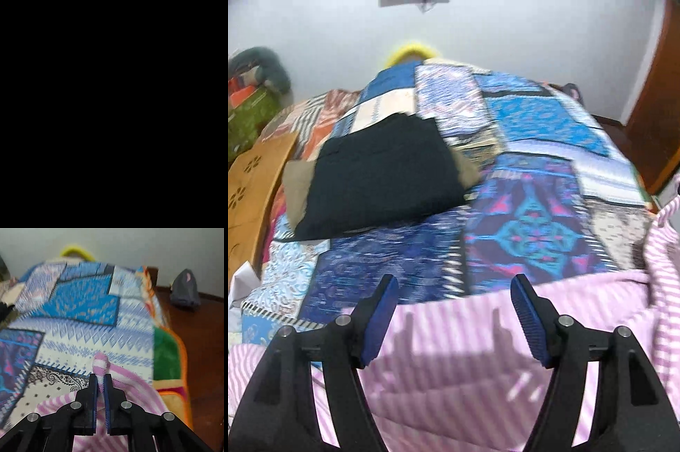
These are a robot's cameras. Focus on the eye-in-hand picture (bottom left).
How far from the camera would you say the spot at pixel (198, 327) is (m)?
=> The depth is 1.089 m.
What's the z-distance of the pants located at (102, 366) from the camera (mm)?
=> About 143 mm from the camera.
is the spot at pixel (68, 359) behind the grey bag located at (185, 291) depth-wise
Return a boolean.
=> false
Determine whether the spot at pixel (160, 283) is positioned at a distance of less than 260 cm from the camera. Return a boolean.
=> true
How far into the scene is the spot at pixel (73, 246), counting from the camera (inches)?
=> It's 44.2 in away.
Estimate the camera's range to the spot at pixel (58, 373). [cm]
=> It's about 24.3 cm away.
